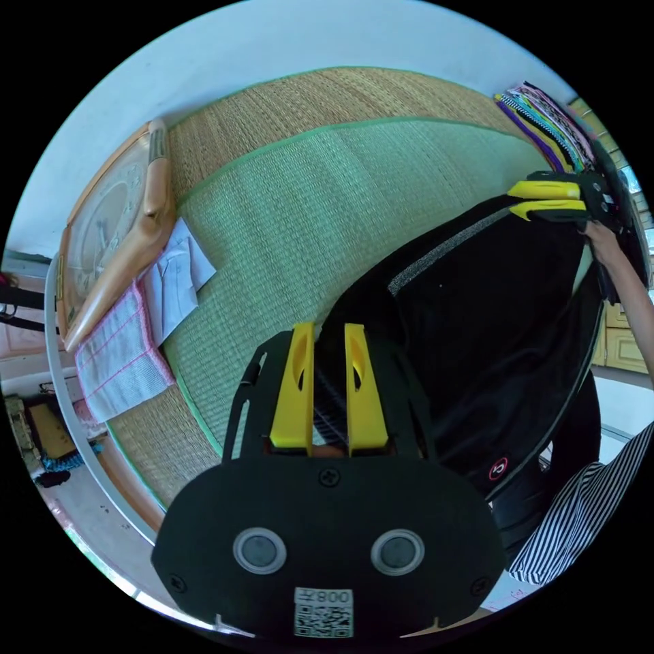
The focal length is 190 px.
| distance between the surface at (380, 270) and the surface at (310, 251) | 8.0 cm |
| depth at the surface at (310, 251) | 20.1 cm |
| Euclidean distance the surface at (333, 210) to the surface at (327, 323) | 13.3 cm |
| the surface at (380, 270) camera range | 20.1 cm |
